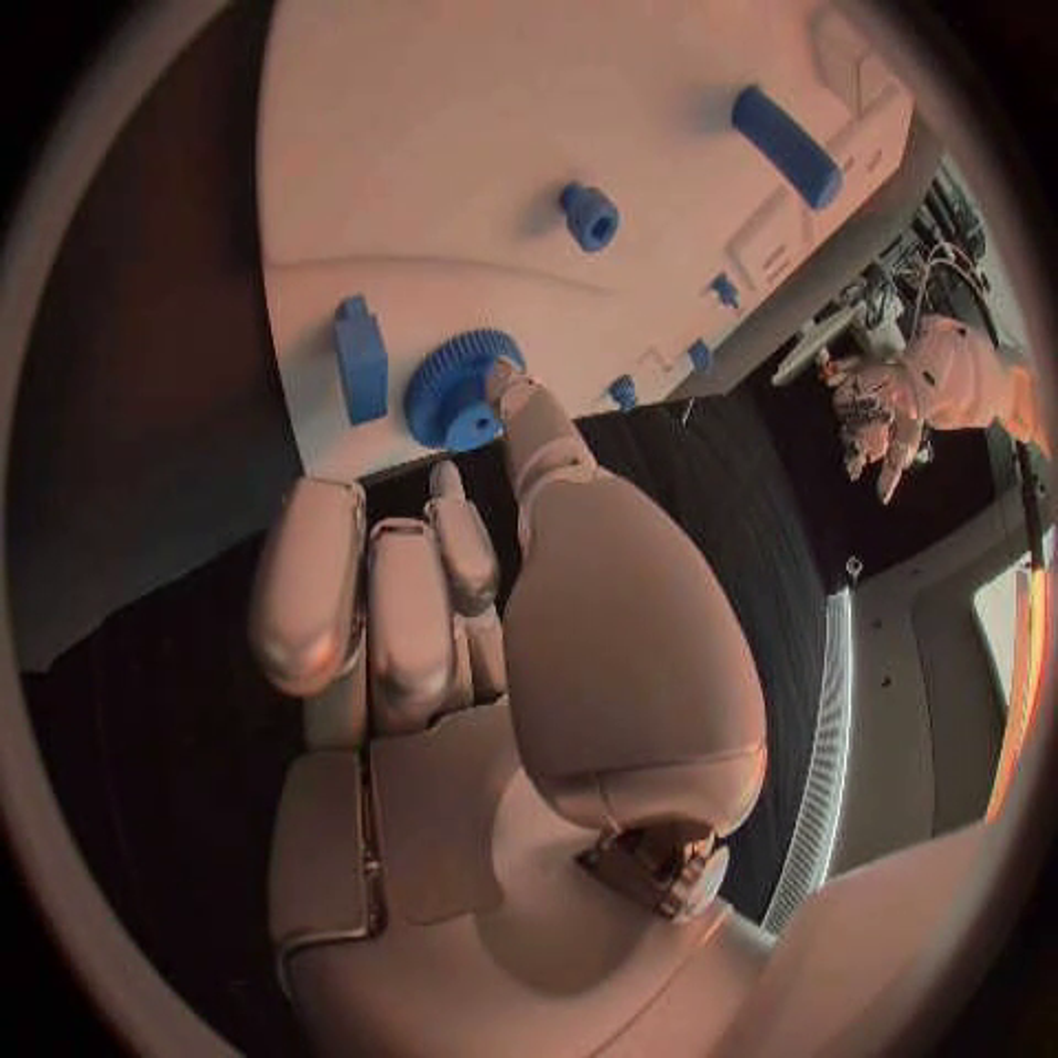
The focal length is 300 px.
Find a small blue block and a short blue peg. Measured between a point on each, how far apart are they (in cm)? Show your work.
Small blue block: pixel (362, 360), depth ≈ 6.7 cm
Short blue peg: pixel (591, 214), depth ≈ 6.0 cm
Gap across the image ≈ 6.7 cm
Depth gap = 6.7 − 6.0 = 0.7 cm
Total distance = √(gap across the image² + depth gap²) = √(6.7² + 0.7²) = 6.7 cm
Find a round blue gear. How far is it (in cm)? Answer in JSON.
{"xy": [459, 386], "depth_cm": 12.0}
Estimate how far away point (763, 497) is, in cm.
142.6
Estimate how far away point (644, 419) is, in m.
0.96
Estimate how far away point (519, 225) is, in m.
0.07
